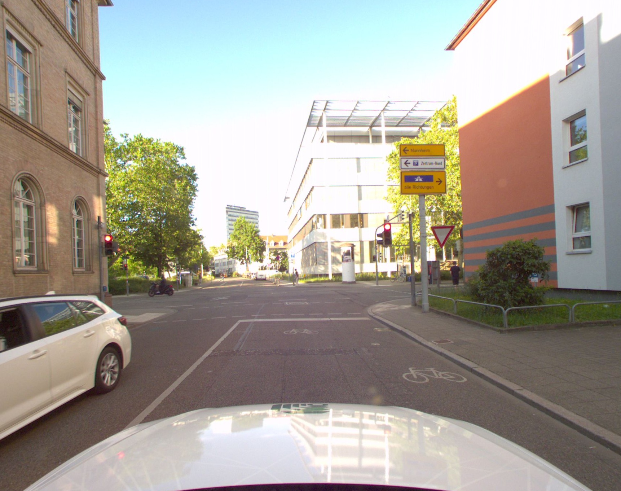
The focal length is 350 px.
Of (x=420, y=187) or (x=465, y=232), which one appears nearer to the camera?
(x=420, y=187)

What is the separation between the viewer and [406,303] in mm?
14513

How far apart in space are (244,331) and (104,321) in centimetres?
451

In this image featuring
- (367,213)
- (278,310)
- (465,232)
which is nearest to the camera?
(278,310)

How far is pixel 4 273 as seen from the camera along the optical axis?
8614mm

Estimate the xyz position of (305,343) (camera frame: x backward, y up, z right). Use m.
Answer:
(-7.36, -2.09, -0.10)

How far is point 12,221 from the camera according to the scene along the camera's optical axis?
910 centimetres

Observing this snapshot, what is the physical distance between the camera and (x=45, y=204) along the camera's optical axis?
1067cm

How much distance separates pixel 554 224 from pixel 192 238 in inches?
1661

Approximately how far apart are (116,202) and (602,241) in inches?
1229

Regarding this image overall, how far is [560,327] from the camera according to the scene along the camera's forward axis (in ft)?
25.2

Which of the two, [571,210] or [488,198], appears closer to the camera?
[571,210]

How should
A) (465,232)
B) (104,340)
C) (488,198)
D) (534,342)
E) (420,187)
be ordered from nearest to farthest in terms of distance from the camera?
(104,340) < (534,342) < (420,187) < (488,198) < (465,232)

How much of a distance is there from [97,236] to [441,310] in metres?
13.4

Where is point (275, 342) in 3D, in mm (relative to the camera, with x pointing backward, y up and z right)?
(-7513, -2117, -772)

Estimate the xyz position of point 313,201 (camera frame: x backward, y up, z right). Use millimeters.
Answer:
(-47610, 5764, 373)

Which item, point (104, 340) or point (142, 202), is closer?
point (104, 340)

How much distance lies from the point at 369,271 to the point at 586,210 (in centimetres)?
3065

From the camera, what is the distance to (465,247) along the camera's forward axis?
685 inches

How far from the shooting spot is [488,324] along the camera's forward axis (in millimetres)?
8254

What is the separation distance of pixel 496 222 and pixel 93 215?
1667 centimetres

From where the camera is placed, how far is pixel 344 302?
16.4m

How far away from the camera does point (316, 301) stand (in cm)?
1734
